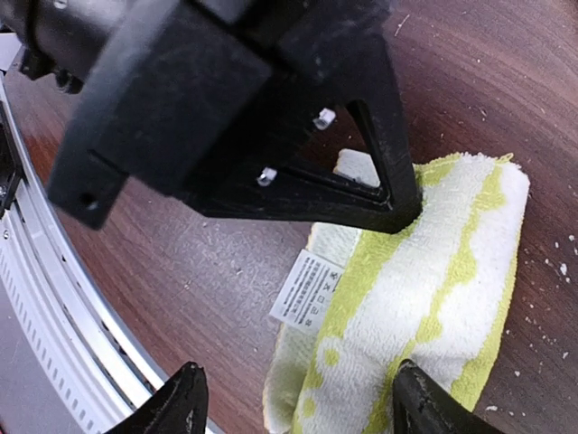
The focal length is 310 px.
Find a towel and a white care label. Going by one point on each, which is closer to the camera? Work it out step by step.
Towel: at (422, 296), depth ≈ 9.0 cm
White care label: at (302, 303), depth ≈ 11.8 cm
Comparison: 9.0 < 11.8
Closer: towel
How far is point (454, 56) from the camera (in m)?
0.128
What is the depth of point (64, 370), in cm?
18.1
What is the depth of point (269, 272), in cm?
14.5
